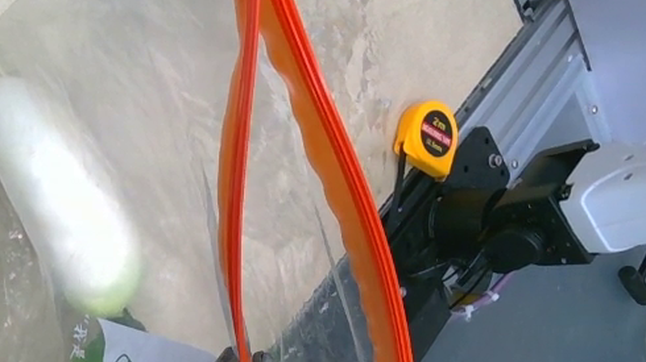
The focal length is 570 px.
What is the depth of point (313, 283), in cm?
42.4
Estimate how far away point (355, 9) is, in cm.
45.0
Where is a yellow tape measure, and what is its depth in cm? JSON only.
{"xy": [425, 144], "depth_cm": 48.1}
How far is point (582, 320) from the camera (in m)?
0.691
